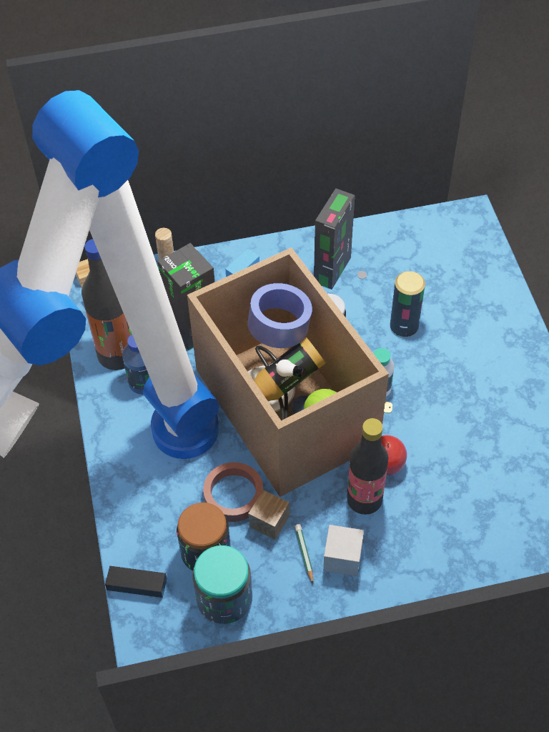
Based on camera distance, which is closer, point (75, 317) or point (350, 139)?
point (75, 317)

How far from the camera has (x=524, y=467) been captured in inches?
76.31

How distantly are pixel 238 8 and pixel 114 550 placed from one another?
257.6 centimetres

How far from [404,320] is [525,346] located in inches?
9.13

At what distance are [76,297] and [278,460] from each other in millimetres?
586

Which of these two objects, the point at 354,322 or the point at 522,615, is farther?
the point at 354,322

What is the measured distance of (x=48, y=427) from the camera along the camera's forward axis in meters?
2.985

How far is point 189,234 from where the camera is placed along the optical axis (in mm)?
2506

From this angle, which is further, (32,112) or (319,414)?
(32,112)

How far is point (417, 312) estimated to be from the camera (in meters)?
2.040

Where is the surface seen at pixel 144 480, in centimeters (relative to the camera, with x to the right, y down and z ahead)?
(-22.1, 19.5, 193.3)

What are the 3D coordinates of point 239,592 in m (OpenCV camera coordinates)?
(-0.052, 0.341, 1.716)

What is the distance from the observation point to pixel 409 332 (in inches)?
81.89

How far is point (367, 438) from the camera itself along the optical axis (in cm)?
172.2

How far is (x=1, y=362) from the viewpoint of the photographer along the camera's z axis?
1439 millimetres

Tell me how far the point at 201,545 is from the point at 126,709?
0.283 metres

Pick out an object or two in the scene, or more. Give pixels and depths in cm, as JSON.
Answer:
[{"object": "box", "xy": [333, 238], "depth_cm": 203.8}, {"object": "cylinder", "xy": [164, 242], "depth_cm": 213.1}]

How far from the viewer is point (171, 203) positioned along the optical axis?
241.2 centimetres
